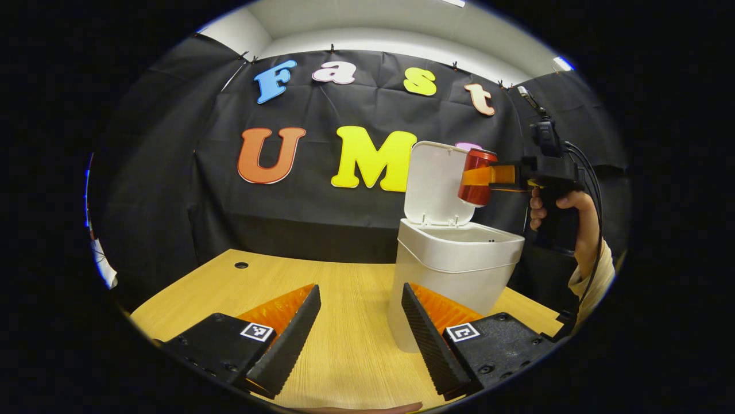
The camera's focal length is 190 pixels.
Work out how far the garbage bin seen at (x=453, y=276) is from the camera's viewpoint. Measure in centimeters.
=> 20.3 cm
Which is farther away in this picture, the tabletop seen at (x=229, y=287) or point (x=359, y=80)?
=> point (x=359, y=80)
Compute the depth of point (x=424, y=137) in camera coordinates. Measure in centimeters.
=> 75.6 cm
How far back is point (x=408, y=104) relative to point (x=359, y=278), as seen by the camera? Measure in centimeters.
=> 11.6 cm
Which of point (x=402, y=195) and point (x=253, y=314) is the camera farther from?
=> point (x=402, y=195)
